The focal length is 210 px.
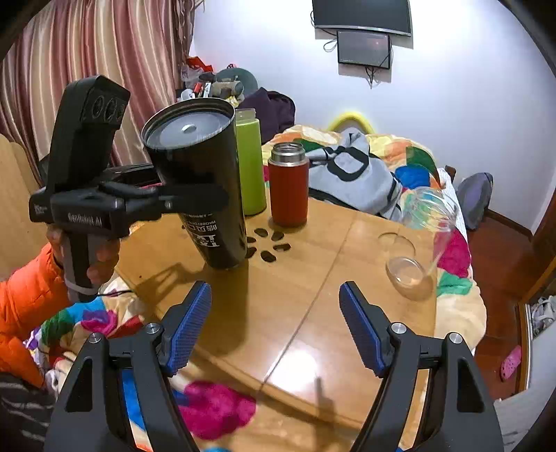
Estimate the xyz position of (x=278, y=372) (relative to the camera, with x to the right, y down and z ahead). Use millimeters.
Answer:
(6, 138, 178)

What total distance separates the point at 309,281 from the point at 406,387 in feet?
0.732

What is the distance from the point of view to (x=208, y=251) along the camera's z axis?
0.708ft

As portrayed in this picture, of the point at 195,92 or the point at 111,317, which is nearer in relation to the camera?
the point at 111,317

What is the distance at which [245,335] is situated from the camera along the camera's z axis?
0.690ft

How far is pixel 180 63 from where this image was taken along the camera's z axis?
1571 millimetres

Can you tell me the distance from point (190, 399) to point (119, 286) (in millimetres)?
397

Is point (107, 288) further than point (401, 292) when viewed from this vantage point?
Yes

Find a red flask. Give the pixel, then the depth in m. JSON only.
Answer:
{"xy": [288, 183], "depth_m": 0.301}

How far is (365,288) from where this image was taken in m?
0.250

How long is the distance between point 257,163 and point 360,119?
61.80 inches

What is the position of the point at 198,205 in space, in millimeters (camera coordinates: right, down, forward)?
(-46, -16, 126)

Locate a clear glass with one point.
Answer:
[422,243]

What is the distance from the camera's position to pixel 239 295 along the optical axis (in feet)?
0.831

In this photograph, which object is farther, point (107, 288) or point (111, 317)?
point (107, 288)

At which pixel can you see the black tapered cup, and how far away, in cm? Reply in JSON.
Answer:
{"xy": [200, 181], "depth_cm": 13.3}

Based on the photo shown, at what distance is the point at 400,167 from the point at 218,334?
33.49 inches

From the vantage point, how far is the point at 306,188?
32.0cm

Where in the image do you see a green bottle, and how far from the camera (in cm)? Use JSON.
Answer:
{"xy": [250, 160], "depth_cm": 32.5}

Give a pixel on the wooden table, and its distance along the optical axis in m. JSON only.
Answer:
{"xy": [313, 296], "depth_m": 0.247}

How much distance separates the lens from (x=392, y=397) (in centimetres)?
4.0

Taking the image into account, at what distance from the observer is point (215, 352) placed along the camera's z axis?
0.638ft
